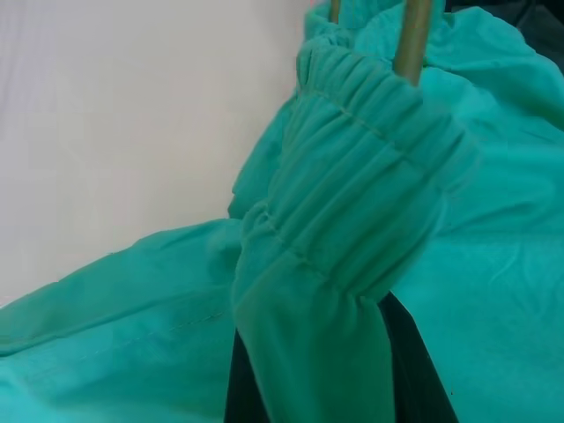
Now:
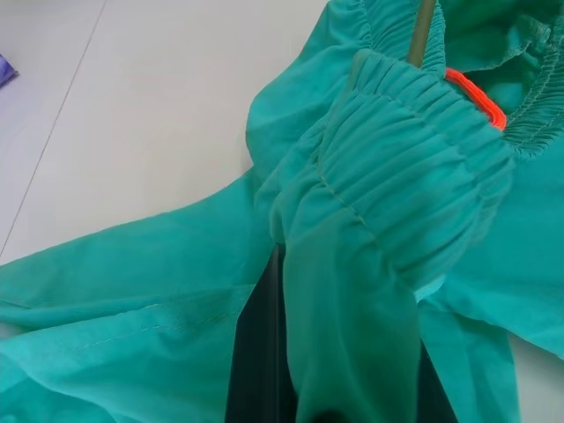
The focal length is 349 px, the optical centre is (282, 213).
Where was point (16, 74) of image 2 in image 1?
out of view
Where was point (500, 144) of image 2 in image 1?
moved
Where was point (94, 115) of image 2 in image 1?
[36, 132]
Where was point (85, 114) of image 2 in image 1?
[26, 132]
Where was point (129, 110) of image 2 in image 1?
[72, 123]
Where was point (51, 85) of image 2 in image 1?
out of view
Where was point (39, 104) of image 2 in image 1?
out of view
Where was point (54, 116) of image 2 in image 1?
out of view
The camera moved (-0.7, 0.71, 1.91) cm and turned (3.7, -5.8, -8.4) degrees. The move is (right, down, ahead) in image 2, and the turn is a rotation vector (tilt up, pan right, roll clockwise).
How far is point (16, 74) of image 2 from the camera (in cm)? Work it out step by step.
In image 1: out of view, so can't triangulate
Depth ≈ 34.0 cm
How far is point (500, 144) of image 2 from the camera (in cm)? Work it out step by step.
In image 1: it moved, so can't triangulate
Depth ≈ 6.0 cm
